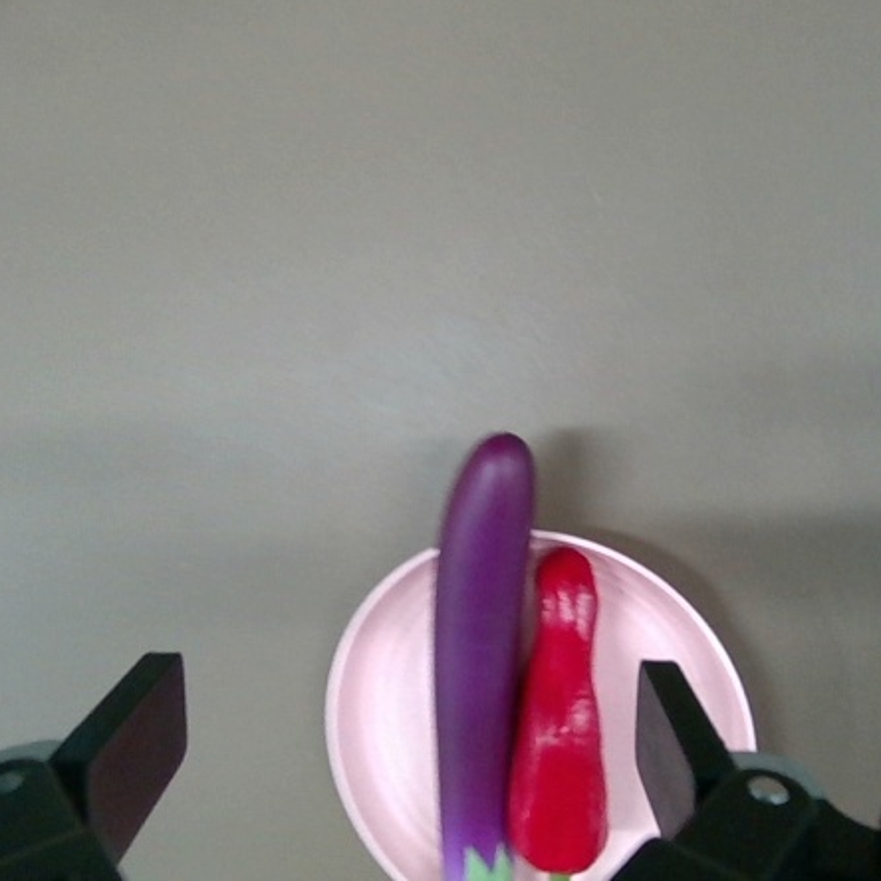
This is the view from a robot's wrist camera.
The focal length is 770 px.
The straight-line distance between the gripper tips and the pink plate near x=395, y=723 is 24.1 cm.
